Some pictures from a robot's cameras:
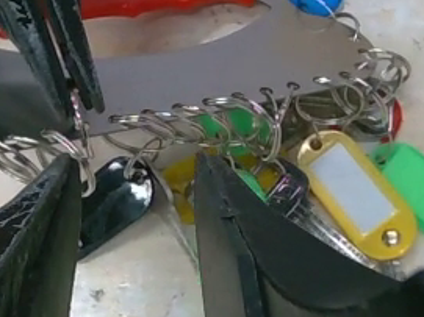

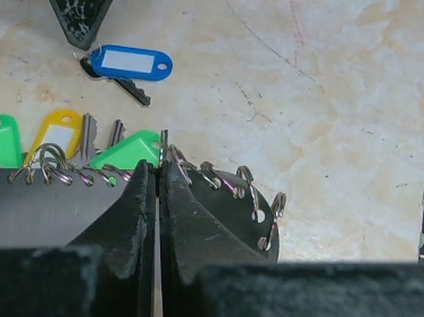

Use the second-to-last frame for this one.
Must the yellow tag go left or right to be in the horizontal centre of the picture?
left
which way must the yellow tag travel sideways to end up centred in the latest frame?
right
